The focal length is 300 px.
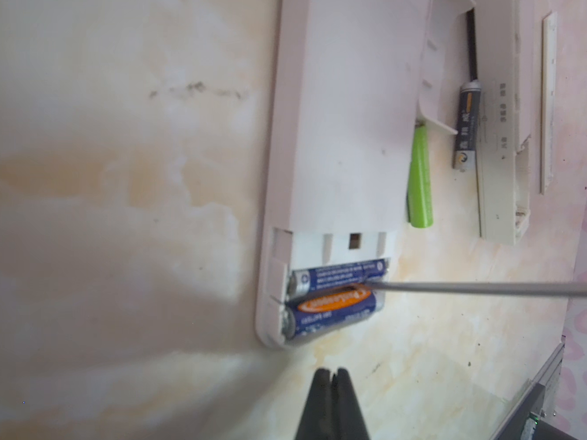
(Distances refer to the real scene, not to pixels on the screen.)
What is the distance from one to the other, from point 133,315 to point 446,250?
156 mm

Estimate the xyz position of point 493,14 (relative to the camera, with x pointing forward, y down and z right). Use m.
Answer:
(0.132, -0.094, 0.097)

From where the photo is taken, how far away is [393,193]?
0.099 m

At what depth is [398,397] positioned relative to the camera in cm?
15.4

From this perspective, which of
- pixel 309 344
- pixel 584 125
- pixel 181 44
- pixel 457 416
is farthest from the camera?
pixel 584 125

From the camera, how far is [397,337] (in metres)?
0.145

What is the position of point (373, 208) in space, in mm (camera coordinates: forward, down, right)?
(95, -3, 27)

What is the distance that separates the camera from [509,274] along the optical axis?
24.6 centimetres

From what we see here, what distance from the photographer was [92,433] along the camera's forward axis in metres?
0.073

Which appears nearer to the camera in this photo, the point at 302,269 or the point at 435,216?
the point at 302,269

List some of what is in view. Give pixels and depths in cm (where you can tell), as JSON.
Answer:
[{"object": "white remote control", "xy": [343, 103], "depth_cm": 8.1}, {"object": "loose white battery cover", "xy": [445, 35], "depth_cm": 13.1}, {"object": "thin white strip", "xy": [548, 103], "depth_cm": 24.3}, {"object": "lime green battery", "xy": [420, 176], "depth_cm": 12.3}, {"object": "screwdriver", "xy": [467, 288]}, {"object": "black battery", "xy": [467, 128], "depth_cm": 14.6}]

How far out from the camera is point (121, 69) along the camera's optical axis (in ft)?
0.214

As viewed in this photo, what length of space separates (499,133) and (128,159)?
0.176 meters

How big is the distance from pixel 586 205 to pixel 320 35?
0.712m

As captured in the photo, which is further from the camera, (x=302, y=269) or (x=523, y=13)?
(x=523, y=13)

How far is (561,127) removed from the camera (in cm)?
28.8

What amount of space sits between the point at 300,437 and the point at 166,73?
82 mm

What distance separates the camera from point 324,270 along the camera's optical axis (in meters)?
0.089
